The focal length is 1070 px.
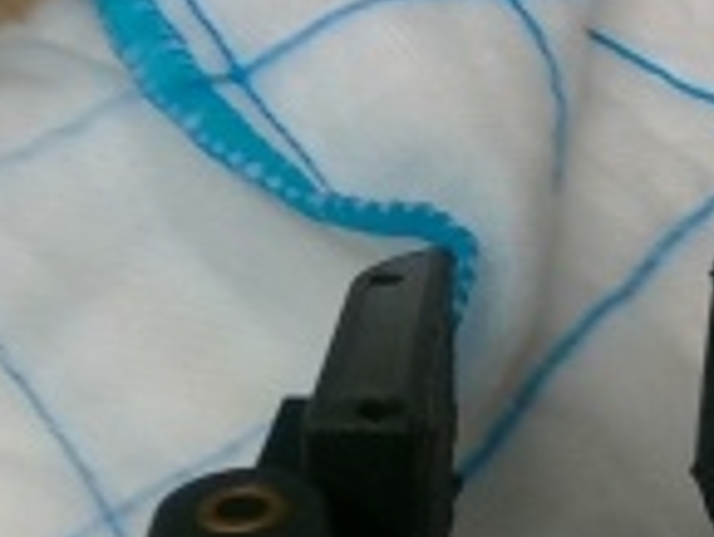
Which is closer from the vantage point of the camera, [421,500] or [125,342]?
[421,500]

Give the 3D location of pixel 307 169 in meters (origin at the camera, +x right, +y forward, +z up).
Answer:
(-0.006, 0.137, 0.012)

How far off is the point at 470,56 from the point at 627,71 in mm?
36

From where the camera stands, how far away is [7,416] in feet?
0.46

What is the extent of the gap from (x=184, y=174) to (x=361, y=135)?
0.03 meters

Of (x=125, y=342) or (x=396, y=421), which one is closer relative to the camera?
(x=396, y=421)

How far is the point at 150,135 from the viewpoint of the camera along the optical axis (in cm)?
15.5

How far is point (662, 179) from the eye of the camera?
149 millimetres

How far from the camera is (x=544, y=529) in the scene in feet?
0.40

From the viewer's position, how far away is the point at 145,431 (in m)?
0.14

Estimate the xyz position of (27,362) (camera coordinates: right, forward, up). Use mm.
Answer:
(-42, 144, -12)

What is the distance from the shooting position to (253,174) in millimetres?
142

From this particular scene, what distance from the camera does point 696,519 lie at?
0.12 meters

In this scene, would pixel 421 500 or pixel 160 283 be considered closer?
pixel 421 500

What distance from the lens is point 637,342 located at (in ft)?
0.44

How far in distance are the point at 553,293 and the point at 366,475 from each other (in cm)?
7.5

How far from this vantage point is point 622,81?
16.1 centimetres

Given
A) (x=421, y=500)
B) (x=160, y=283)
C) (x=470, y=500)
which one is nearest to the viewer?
(x=421, y=500)

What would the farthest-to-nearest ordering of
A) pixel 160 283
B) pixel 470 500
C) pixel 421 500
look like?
pixel 160 283, pixel 470 500, pixel 421 500

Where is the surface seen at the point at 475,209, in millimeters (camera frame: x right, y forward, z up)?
(14, 120, 7)
